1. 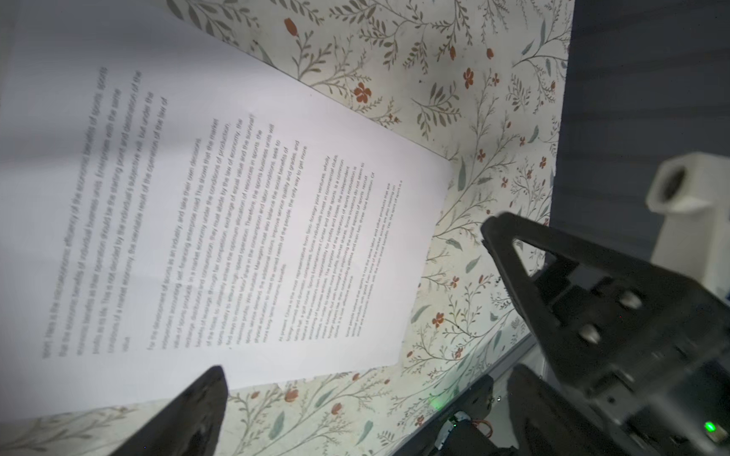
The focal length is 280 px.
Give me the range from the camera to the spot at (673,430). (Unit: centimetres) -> 14.9 cm
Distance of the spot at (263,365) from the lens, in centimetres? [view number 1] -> 22.5 cm
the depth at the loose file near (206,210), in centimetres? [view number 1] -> 17.7 cm
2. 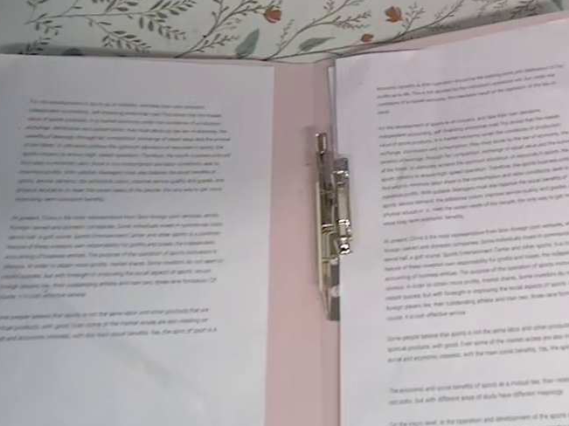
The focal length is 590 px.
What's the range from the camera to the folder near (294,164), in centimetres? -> 46.2 cm
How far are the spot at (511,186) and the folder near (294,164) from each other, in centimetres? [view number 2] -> 16.9 cm
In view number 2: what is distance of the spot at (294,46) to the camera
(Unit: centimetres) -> 50.3 cm
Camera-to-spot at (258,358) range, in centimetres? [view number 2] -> 41.8 cm
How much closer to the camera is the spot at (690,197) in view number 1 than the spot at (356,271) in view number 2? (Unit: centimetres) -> 28.1 cm
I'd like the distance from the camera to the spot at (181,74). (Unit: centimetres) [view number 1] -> 15.5 cm
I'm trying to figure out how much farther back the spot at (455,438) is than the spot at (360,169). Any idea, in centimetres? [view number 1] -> 14.1 cm
